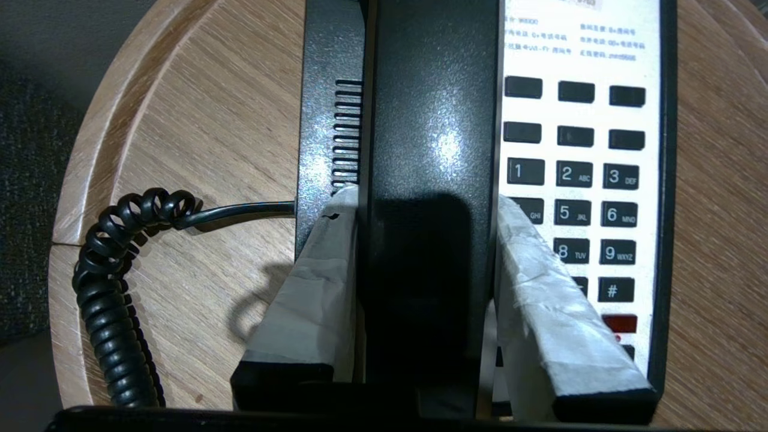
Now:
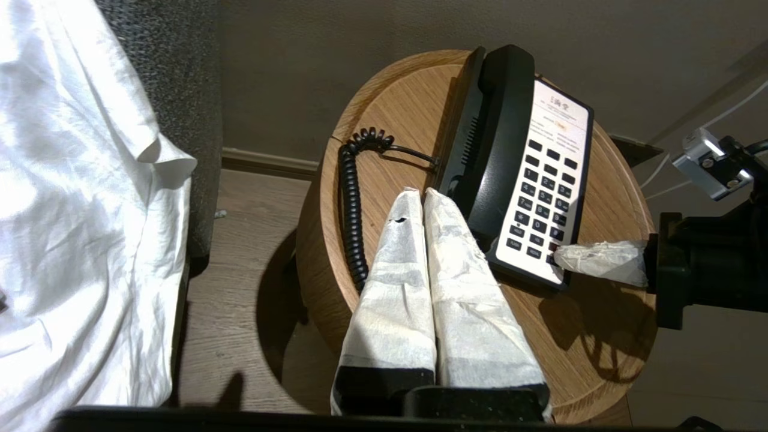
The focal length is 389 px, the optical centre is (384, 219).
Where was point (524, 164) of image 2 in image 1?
[506, 151]
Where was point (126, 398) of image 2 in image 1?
out of view
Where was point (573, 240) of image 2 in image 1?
[665, 287]
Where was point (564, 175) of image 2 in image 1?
[614, 135]
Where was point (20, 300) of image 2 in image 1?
out of view
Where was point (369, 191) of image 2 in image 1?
[175, 326]
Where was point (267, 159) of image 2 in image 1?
hidden
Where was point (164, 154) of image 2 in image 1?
out of view
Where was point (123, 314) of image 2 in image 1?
out of view
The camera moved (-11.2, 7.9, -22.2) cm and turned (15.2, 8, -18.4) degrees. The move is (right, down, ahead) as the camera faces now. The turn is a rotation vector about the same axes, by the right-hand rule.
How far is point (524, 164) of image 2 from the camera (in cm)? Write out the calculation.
Match in image 1: (506, 151)
Lens distortion: small
Without the rotation = (506, 151) rotated by (-15.2, -8, 18.4) degrees = (448, 286)
Parallax in y = 286 - 164 = 122 px
Pixels from centre = 286 - 219 = 67 px
Depth = (focal length * move down - pixels from centre * move ahead) / parallax = (389 * 7.9 - 67 * (-22.2)) / 122 = (3073.1 - (-1487.4)) / 122 = 4560.5 / 122 = 37.4 cm
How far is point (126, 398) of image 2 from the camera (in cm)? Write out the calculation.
Match in image 1: out of view, so can't triangulate
Depth by eye ~ 27.1 cm
